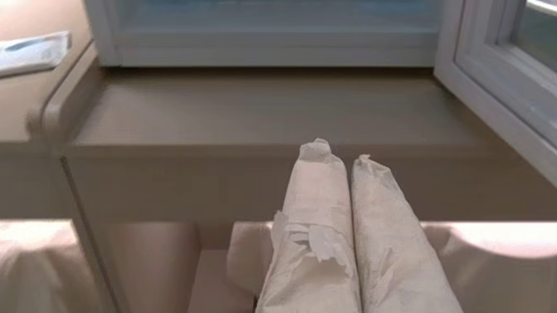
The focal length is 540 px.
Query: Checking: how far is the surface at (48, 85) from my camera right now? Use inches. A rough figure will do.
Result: Looks like 21 in.
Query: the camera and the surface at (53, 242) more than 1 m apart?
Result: No.
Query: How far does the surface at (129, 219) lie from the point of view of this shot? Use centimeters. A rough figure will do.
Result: Roughly 56 cm.
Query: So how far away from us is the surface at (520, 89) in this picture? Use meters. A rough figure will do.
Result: It's roughly 0.42 m from the lens.
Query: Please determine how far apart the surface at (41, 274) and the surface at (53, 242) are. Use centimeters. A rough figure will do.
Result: Estimated: 5 cm.
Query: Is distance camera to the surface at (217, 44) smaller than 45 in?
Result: Yes.
